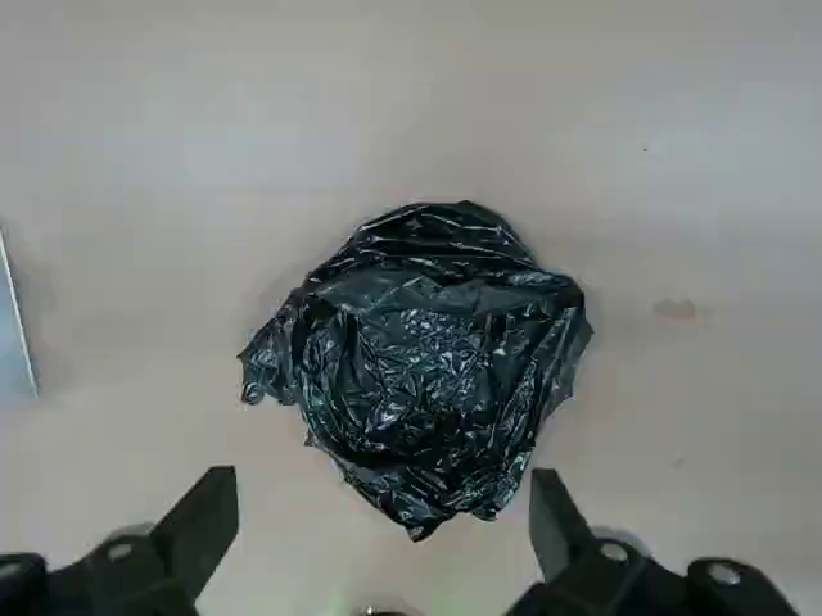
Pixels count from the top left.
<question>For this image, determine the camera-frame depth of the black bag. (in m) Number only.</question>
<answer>0.602</answer>
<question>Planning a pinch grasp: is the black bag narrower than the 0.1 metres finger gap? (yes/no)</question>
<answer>No</answer>
